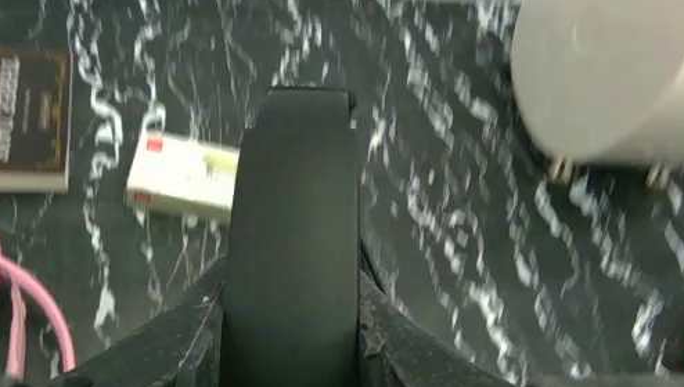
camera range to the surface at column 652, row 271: 61.9 centimeters
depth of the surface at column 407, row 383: 7.8 centimeters
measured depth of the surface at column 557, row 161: 62.8 centimeters
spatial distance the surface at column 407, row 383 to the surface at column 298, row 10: 62.6 centimeters
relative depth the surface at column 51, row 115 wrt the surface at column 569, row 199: -15.1 centimeters
